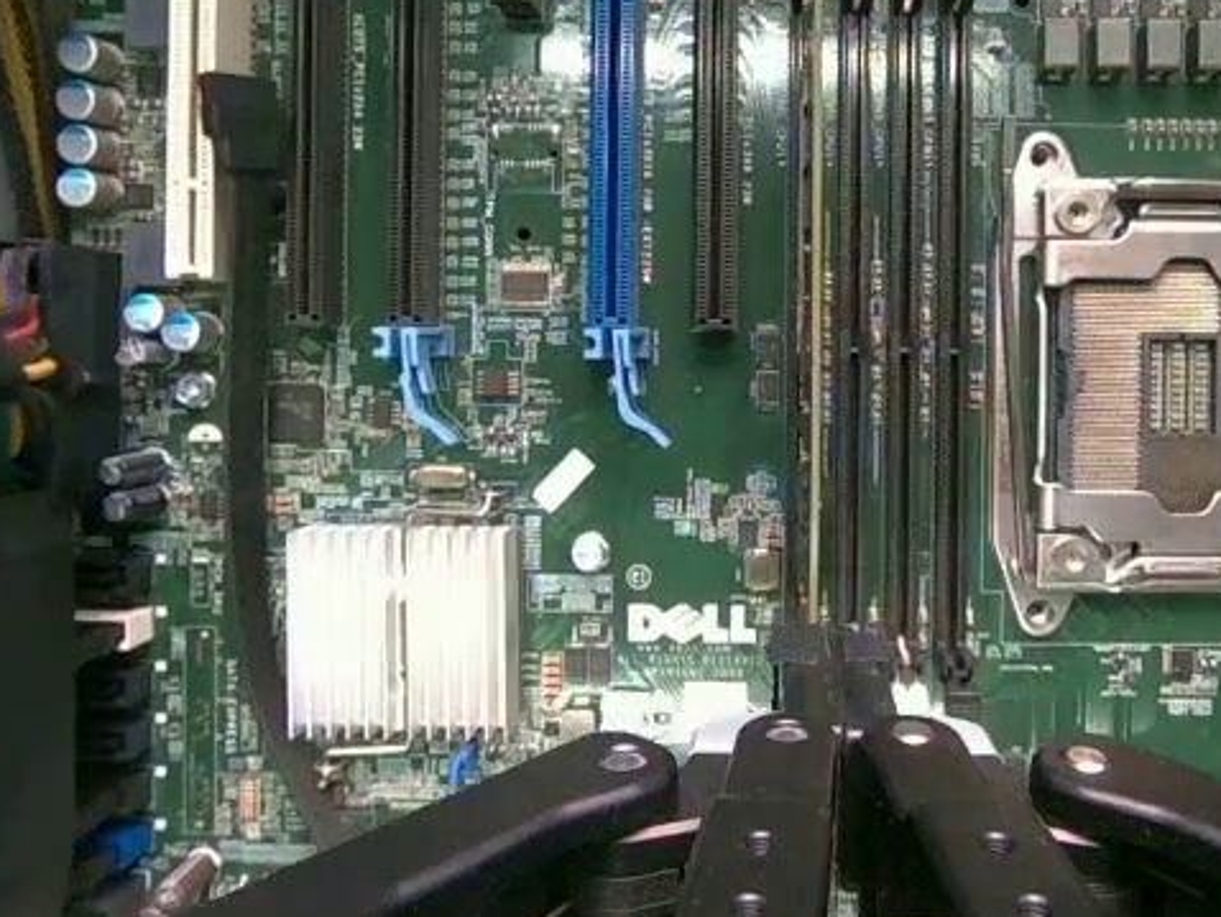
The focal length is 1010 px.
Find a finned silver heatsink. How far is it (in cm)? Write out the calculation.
Location: (399, 614)
Endpoints: (287, 632), (514, 632)
Span in the image = 514 − 287 = 227 px
Actual span ≈ 4.5 cm
Distance = focal length × actual span / span in the image = 1010 × 4.5 / 227 = 20.0 cm
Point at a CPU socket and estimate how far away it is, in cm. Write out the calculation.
Location: (1178, 333)
Endpoints: (1182, 180), (1182, 591)
Span in the image = 591 − 180 = 411 px
Actual span ≈ 8.3 cm
Distance = focal length × actual span / span in the image = 1010 × 8.3 / 411 = 20.4 cm
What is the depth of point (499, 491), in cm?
20.8
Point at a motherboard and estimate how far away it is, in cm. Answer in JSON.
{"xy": [844, 200], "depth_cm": 20.7}
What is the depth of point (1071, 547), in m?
0.20
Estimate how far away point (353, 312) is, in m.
0.21
